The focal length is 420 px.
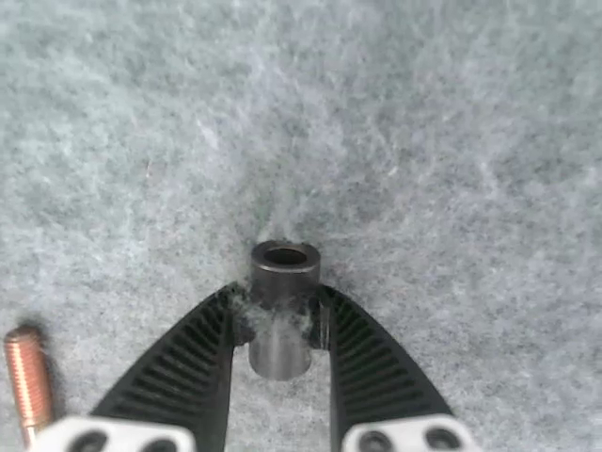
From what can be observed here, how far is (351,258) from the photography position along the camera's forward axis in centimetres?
11.6

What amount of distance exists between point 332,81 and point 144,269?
73 millimetres

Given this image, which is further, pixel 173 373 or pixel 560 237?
pixel 560 237

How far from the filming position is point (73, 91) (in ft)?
0.338

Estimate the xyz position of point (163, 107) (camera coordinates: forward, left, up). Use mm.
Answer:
(104, 36, 29)

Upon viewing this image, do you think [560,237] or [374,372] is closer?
[374,372]

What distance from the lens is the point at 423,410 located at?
0.269 ft

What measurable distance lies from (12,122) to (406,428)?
4.52 inches

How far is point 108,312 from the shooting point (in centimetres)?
12.5

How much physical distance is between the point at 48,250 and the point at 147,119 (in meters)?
0.049

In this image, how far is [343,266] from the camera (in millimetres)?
117

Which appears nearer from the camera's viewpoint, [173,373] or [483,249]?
[173,373]

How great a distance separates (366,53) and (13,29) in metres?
0.082

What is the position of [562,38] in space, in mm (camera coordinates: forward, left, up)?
(95, -57, 42)

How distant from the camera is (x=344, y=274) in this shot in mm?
118

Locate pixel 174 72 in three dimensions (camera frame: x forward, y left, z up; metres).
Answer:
(0.100, 0.032, 0.036)

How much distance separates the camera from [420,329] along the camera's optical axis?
12.3cm

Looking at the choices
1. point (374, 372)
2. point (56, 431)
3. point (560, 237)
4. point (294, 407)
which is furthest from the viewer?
point (294, 407)

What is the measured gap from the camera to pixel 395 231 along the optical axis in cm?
11.3

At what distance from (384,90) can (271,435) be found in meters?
0.111

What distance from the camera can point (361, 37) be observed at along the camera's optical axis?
0.096 meters

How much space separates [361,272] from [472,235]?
31mm

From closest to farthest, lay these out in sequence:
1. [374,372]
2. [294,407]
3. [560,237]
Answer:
[374,372] → [560,237] → [294,407]
